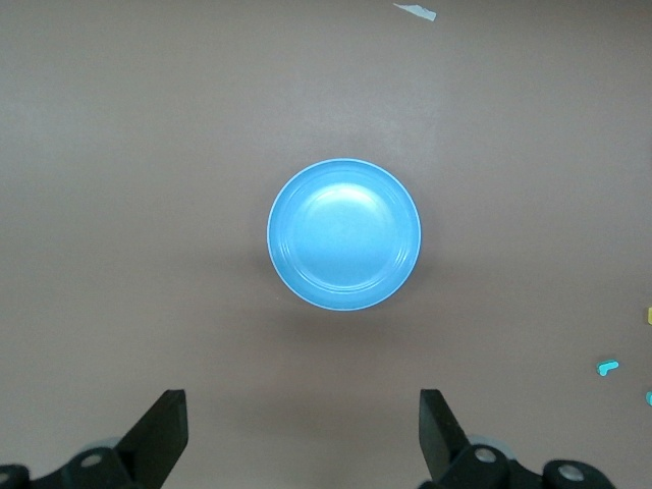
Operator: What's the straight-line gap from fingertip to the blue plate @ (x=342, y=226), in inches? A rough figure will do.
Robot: Roughly 15 in.
